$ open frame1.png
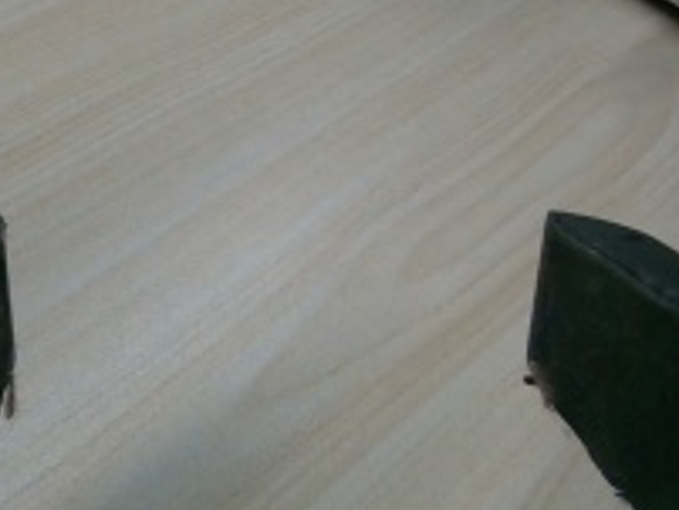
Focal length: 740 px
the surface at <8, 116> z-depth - 172 mm.
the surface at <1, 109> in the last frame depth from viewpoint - 173 mm.
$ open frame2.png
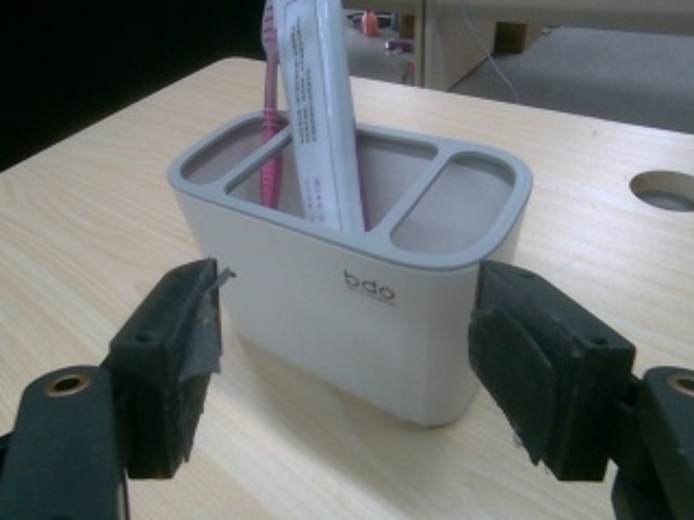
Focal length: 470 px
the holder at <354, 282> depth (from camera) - 177 mm.
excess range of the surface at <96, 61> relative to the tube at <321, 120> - 396 mm.
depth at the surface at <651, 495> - 67 mm.
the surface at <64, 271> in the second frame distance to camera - 340 mm.
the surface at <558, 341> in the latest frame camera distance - 75 mm.
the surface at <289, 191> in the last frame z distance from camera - 238 mm.
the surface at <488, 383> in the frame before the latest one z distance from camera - 168 mm.
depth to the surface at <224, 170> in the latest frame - 237 mm.
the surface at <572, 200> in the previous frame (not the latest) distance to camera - 205 mm.
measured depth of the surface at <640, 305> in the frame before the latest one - 85 mm.
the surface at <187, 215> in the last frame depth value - 213 mm.
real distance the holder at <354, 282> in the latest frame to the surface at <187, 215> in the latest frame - 90 mm.
